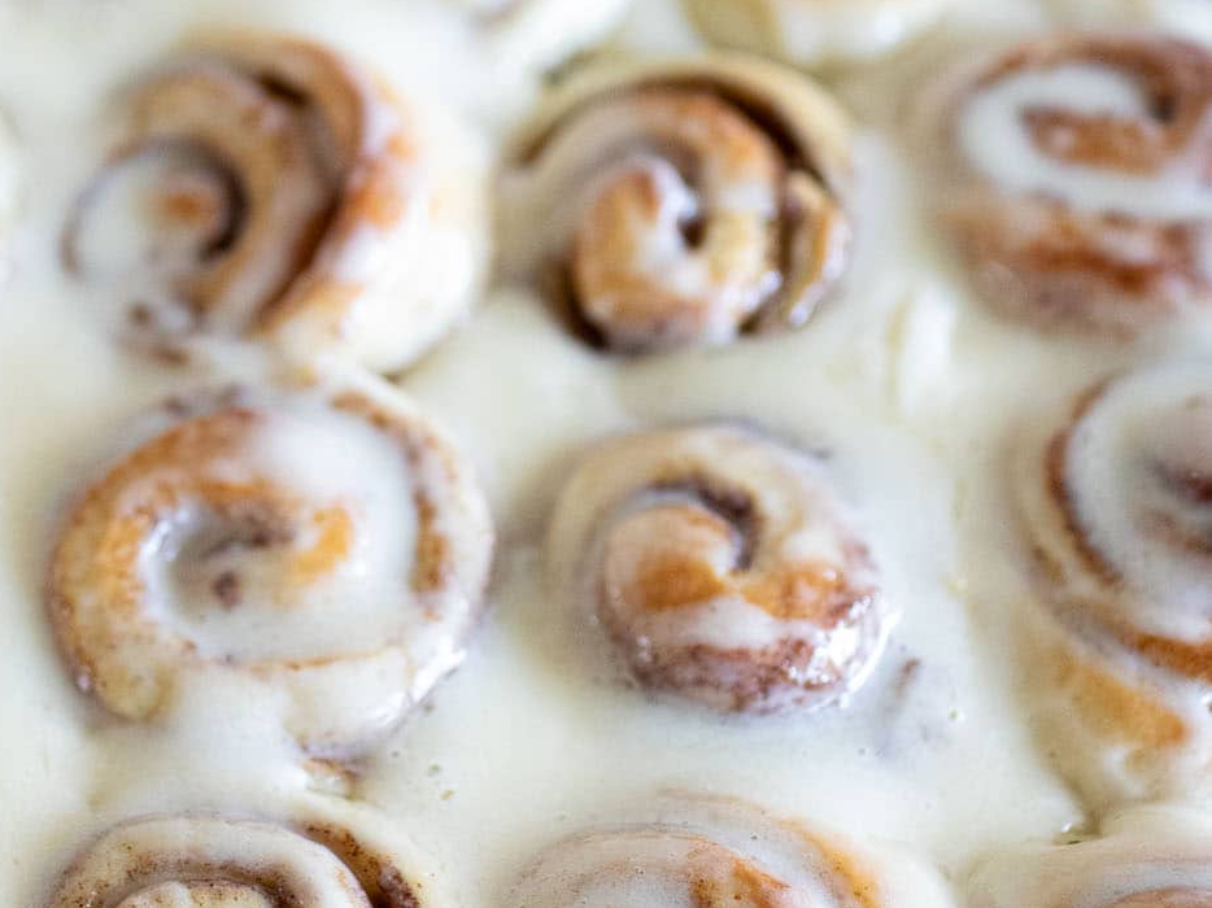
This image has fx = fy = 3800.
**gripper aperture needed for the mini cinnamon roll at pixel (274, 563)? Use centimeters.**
5.3 centimeters

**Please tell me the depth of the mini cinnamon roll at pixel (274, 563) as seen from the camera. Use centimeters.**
45.6 centimeters

